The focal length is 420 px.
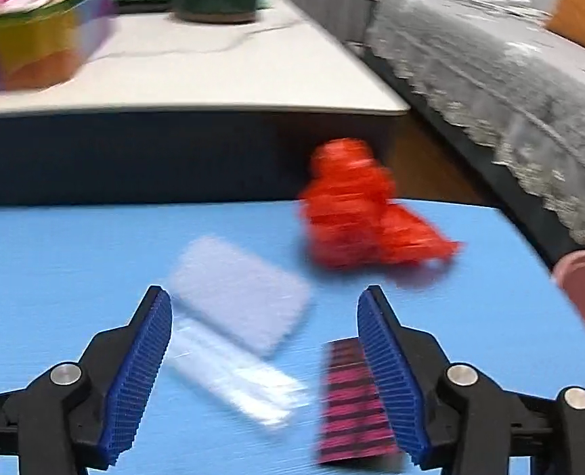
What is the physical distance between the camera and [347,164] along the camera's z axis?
282 mm

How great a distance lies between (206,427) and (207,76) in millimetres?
286

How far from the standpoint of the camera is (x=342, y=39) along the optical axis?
2066 mm

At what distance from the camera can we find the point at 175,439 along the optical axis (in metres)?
0.205

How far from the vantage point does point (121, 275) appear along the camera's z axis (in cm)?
28.7

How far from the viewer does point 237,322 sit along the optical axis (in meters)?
0.256

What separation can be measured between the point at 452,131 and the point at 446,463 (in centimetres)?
115.4

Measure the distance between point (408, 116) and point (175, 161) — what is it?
4.023 ft

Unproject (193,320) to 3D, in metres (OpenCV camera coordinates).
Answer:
(-0.064, 0.055, 0.266)

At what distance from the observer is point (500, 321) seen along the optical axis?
296 mm

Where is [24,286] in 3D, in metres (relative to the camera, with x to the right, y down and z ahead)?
(-0.196, 0.042, 0.262)

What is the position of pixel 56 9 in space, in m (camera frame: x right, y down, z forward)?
(-0.198, -0.187, 0.270)

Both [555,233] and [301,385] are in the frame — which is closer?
[301,385]

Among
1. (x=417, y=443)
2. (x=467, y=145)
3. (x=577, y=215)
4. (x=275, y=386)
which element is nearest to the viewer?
(x=417, y=443)

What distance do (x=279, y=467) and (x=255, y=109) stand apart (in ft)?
0.820

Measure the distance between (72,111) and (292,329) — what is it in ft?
0.756

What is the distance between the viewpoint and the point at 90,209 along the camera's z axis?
33.5cm

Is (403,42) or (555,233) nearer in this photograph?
(555,233)

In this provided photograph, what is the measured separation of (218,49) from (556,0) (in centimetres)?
140.5

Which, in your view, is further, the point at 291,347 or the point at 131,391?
the point at 291,347

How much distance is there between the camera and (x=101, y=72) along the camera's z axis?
13.25 inches

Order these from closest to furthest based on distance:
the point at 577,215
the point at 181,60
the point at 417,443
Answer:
the point at 417,443 → the point at 181,60 → the point at 577,215

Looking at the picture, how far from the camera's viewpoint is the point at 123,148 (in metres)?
0.308
